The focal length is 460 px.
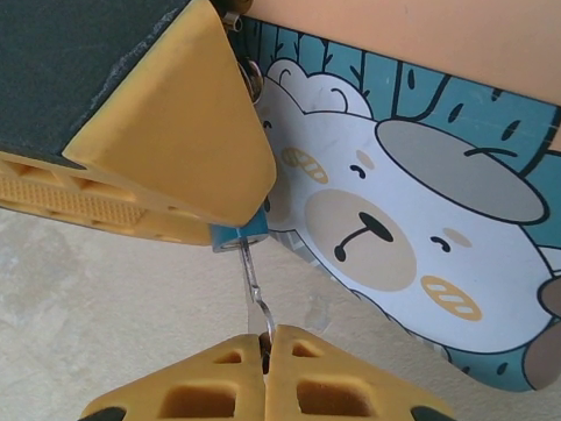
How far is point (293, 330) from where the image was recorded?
9.3 centimetres

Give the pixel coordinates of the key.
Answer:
[255, 286]

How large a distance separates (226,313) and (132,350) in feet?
0.140

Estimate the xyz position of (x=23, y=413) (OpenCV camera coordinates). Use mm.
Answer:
(-106, 84, 188)

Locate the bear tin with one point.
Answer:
[419, 205]

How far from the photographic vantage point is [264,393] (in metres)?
0.069

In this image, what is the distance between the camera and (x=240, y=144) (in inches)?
3.63

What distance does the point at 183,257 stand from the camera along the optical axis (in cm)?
20.8

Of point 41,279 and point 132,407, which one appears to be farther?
point 41,279

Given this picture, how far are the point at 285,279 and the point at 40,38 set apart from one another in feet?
0.443

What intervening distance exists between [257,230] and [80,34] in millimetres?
54

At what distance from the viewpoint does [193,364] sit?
78 mm

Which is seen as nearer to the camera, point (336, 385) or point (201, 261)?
point (336, 385)

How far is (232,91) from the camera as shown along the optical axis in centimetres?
8.7

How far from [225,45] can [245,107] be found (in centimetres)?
1.3

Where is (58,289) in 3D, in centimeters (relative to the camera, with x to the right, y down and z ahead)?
(-10.8, 3.8, 22.0)

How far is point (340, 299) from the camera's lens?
0.175 meters

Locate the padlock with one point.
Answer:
(241, 235)

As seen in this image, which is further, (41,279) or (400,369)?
(41,279)

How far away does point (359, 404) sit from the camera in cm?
7.3
